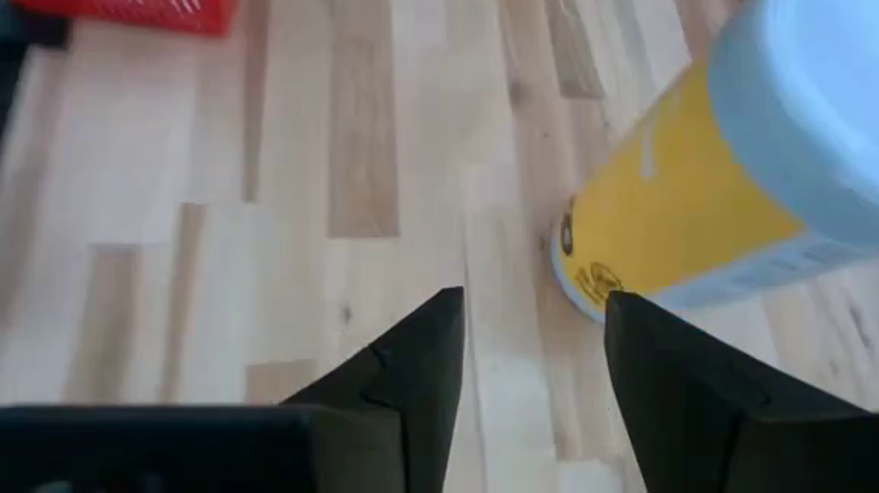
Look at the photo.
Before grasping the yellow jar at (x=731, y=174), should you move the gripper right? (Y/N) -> Y
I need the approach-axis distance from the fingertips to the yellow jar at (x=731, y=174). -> about 73 mm
